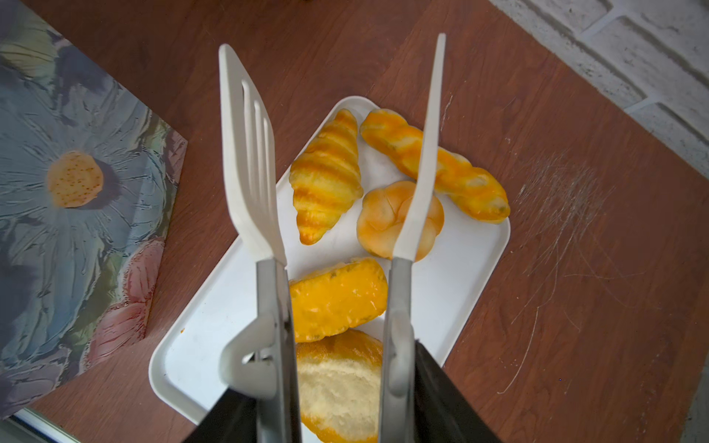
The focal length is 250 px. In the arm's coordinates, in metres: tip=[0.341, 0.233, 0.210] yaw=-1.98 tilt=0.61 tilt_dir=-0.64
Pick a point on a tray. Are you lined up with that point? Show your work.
Tray: at (460, 268)
Spot straight below the gripper: (319, 294)
Gap right in the picture ≈ 0.178 m
Gap up in the picture ≈ 0.018 m
Picture right, in the arm's axes = (cos(yaw), sin(yaw)) = (cos(-1.98), sin(-1.98)) = (-0.398, -0.917)
Picture up, in the arm's axes = (-sin(yaw), cos(yaw)) = (0.917, -0.398)
Move = gap right · picture right + gap up · picture up = 0.178 · (-0.398, -0.917) + 0.018 · (0.917, -0.398) = (-0.054, -0.170) m
New position = tip + move = (0.341, 0.233) + (-0.054, -0.170) = (0.287, 0.063) m
Distance to move = √((-0.054)² + (-0.170)²) = 0.178 m
Lined up (within 0.02 m)? 0.178 ≥ 0.02, so no
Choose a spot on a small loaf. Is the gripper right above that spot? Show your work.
Small loaf: at (337, 299)
Spot straight below the gripper: (319, 294)
Gap right in the picture ≈ 0.018 m
Gap up in the picture ≈ -0.005 m
Picture right, in the arm's axes = (cos(yaw), sin(yaw)) = (cos(-1.98), sin(-1.98)) = (-0.398, -0.917)
Picture up, in the arm's axes = (-sin(yaw), cos(yaw)) = (0.917, -0.398)
Move = gap right · picture right + gap up · picture up = 0.018 · (-0.398, -0.917) + (-0.005) · (0.917, -0.398) = (-0.012, -0.015) m
New position = tip + move = (0.341, 0.233) + (-0.012, -0.015) = (0.329, 0.218) m
Distance to move = √((-0.012)² + (-0.015)²) = 0.019 m
Lined up (within 0.02 m)? 0.019 < 0.02, so yes
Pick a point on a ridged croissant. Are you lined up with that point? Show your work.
Ridged croissant: at (326, 180)
Spot straight below the gripper: (319, 294)
Gap right in the picture ≈ 0.004 m
Gap up in the picture ≈ 0.105 m
Picture right, in the arm's axes = (cos(yaw), sin(yaw)) = (cos(-1.98), sin(-1.98)) = (-0.398, -0.917)
Picture up, in the arm's axes = (-sin(yaw), cos(yaw)) = (0.917, -0.398)
Move = gap right · picture right + gap up · picture up = 0.004 · (-0.398, -0.917) + 0.105 · (0.917, -0.398) = (0.095, -0.045) m
New position = tip + move = (0.341, 0.233) + (0.095, -0.045) = (0.436, 0.188) m
Distance to move = √(0.095² + (-0.045)²) = 0.105 m
Lined up (within 0.02 m)? 0.105 ≥ 0.02, so no
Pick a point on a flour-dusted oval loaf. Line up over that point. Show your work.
Flour-dusted oval loaf: at (337, 387)
Spot straight below the gripper: (319, 294)
Gap right in the picture ≈ 0.017 m
Gap up in the picture ≈ -0.077 m
Picture right, in the arm's axes = (cos(yaw), sin(yaw)) = (cos(-1.98), sin(-1.98)) = (-0.398, -0.917)
Picture up, in the arm's axes = (-sin(yaw), cos(yaw)) = (0.917, -0.398)
Move = gap right · picture right + gap up · picture up = 0.017 · (-0.398, -0.917) + (-0.077) · (0.917, -0.398) = (-0.077, 0.015) m
New position = tip + move = (0.341, 0.233) + (-0.077, 0.015) = (0.264, 0.248) m
Distance to move = √((-0.077)² + 0.015²) = 0.078 m
Lined up to begin with (within 0.02 m)? 0.078 ≥ 0.02, so no
